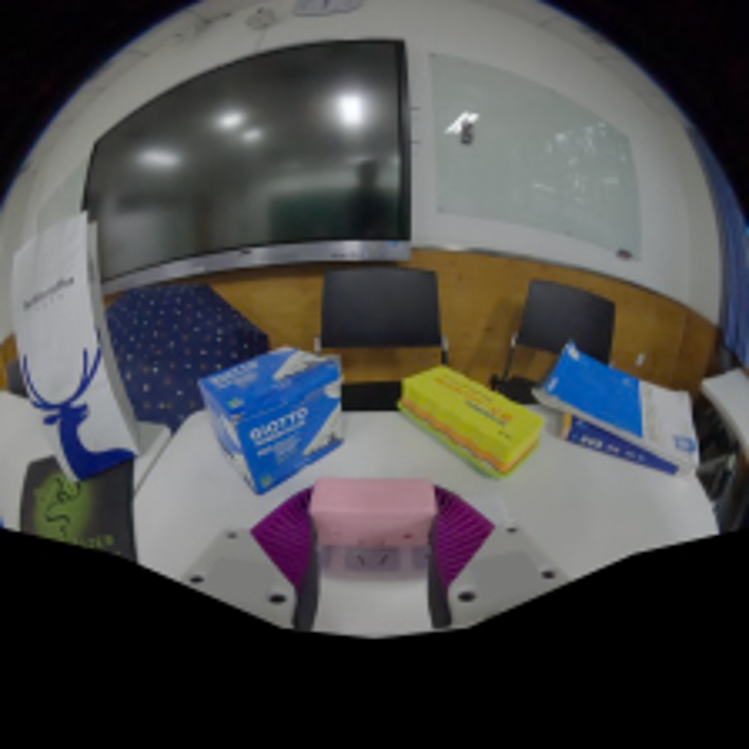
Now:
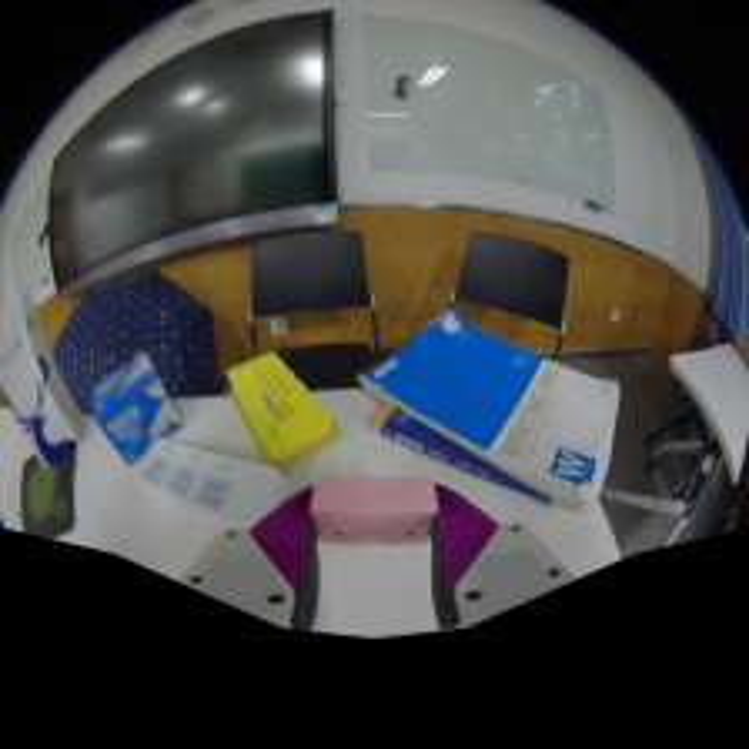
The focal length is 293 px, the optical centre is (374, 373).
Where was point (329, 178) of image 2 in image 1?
[403, 216]
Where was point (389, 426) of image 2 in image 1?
[574, 431]
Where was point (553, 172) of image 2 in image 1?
[592, 222]
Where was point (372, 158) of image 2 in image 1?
[439, 201]
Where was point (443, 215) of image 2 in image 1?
[500, 262]
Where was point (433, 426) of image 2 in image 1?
[604, 428]
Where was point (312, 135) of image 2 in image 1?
[389, 170]
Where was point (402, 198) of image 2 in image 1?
[464, 244]
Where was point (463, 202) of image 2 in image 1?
[517, 250]
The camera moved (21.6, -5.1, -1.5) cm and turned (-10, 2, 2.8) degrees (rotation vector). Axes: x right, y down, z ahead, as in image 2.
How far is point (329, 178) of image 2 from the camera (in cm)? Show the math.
Same point in image 1: (403, 216)
Lens distortion: too large to triangulate
Depth by eye ≈ 92.3 cm
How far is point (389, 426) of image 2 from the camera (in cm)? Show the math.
Same point in image 1: (574, 431)
Lens distortion: too large to triangulate
Depth by eye ≈ 31.7 cm
